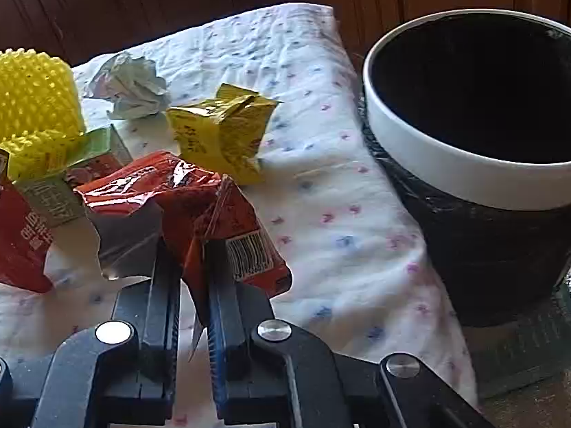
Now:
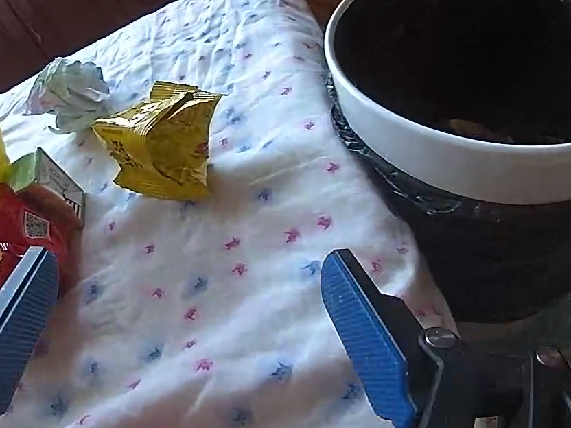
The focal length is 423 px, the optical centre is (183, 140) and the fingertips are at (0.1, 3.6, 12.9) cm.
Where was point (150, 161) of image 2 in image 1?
[218, 147]
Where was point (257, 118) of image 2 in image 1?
[300, 126]
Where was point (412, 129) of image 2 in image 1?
[426, 142]
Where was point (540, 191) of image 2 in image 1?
[521, 201]
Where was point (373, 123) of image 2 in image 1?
[397, 136]
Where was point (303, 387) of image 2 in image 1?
[340, 326]
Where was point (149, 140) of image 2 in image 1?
[219, 129]
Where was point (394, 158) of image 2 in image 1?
[410, 165]
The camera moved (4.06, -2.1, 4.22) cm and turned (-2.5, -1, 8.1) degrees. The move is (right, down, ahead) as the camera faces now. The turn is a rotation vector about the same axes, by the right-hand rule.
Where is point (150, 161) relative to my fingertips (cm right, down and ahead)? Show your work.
Match in image 1: (218, 147)
Lens distortion: small
Without the rotation = (218, 147) rotated by (2.5, 1, -8.1) degrees = (225, 123)
Shift in x = 225 - 150 = 75 px
Pixels from centre = 225 - 183 = 42 px
Depth = (focal length * move right - pixels from centre * move ahead) / shift = (423 * 4.06 - 42 * 4.22) / 75 = (1717.38 - 177.24) / 75 = 1540.14 / 75 = 20.5 cm
Right of the camera = (x - centre x) * depth / focal length = (150 - 183) * 20.5 / 423 = -1.6 cm
Down from the camera = (y - centre y) * depth / focal length = (161 - 140) * 20.5 / 423 = 1.0 cm
From the fingertips = (right, down, depth) - fingertips = (-1.6, 1.0, 20.5) - (0.1, 3.6, 12.9) = (-1.7, -2.6, 7.6) cm
Between the fingers? no
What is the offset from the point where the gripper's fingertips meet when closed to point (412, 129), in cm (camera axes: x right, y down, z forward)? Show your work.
Match in image 1: (426, 142)
Lens distortion: too large to triangulate
Estimated depth ~ 14.9 cm
Right of the camera ~ 9.0 cm
Down from the camera ~ -0.4 cm
From the fingertips = (right, down, depth) - fingertips = (9.0, -0.4, 14.9) - (0.1, 3.6, 12.9) = (8.9, -4.0, 2.0) cm
Between the fingers? no
